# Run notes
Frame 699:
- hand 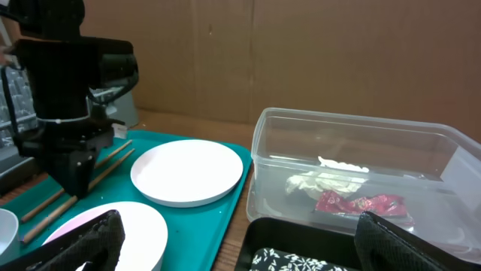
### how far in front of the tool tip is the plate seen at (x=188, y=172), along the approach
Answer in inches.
~11.4 in.

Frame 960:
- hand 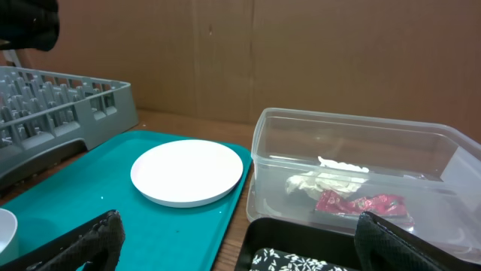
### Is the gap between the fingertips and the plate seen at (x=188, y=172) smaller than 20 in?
Yep.

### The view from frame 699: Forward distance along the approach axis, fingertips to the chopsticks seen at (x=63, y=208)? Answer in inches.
~7.4 in.

